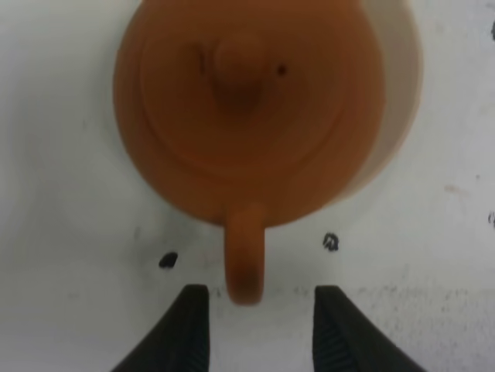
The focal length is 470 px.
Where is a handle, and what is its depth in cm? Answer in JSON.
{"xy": [244, 229], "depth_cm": 14.2}
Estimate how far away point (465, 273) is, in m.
0.188
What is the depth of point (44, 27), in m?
0.203
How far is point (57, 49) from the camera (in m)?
0.203
